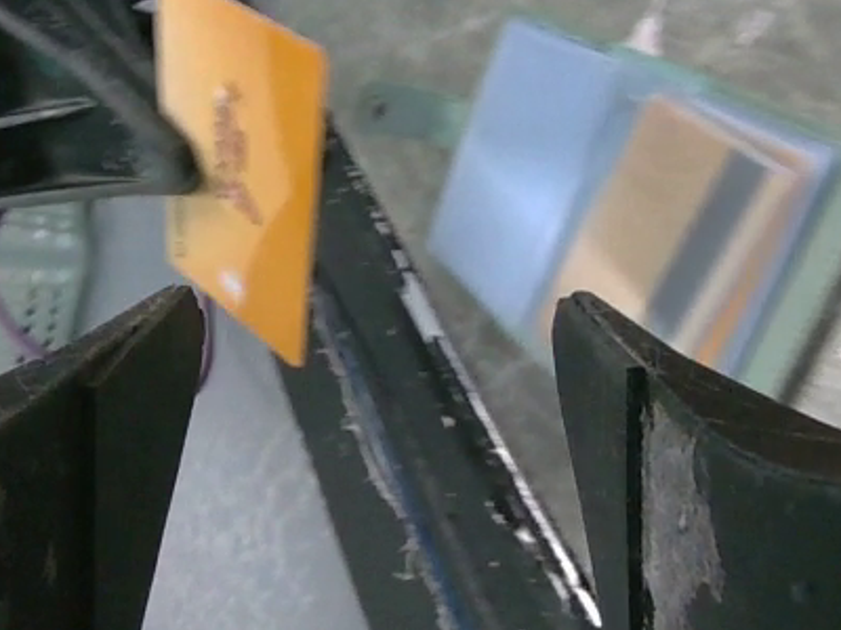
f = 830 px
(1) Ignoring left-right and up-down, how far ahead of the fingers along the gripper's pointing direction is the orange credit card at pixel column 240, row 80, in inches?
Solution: ~2 in
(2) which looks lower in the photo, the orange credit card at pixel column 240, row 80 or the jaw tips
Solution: the jaw tips
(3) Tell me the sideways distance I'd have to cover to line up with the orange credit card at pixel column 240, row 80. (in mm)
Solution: 32 mm to the left
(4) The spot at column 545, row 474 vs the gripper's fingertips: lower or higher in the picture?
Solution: lower
